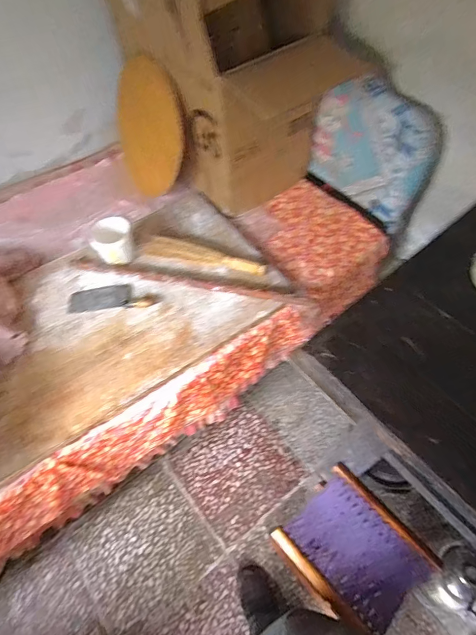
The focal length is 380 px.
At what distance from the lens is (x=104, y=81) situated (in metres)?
1.596

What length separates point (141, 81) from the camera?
52.42 inches

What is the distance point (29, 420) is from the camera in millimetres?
1046

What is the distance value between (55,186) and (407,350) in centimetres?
155.0

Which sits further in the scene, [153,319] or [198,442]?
[198,442]

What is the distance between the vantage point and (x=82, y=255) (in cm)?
136.1

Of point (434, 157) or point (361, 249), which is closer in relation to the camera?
point (434, 157)

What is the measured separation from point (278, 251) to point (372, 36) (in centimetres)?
72.3

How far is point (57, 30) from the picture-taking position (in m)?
1.470

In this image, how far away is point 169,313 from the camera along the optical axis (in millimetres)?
1207

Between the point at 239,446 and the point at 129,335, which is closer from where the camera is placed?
the point at 129,335

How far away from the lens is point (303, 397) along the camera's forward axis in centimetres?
160.2

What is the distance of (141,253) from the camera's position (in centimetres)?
132.0

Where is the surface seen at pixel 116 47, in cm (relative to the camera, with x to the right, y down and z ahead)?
(-48.5, -107.5, 151.4)

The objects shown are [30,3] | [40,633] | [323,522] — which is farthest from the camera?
[30,3]

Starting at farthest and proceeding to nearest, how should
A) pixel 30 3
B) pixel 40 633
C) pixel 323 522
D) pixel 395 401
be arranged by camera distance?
pixel 30 3 → pixel 40 633 → pixel 323 522 → pixel 395 401

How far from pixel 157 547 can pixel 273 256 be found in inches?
43.04

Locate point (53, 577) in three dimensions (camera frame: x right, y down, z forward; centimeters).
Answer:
(-60.5, 85.1, 124.9)

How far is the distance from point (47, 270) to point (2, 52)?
2.942 ft

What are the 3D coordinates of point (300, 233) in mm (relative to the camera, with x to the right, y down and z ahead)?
(241, -322, 1459)

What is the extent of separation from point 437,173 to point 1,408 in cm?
154.0

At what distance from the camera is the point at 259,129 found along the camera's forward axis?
130.4cm

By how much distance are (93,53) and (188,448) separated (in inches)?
63.82
